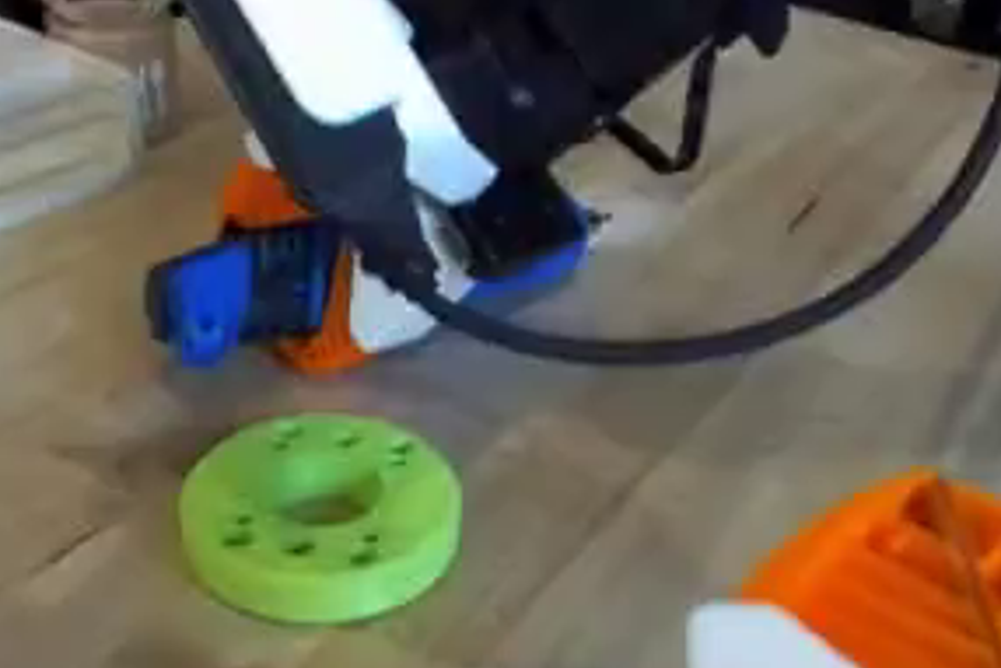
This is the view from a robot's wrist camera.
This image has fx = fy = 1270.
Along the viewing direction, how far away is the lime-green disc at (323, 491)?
Roughly 429 mm.
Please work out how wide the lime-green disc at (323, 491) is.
Somewhere near 86 mm.
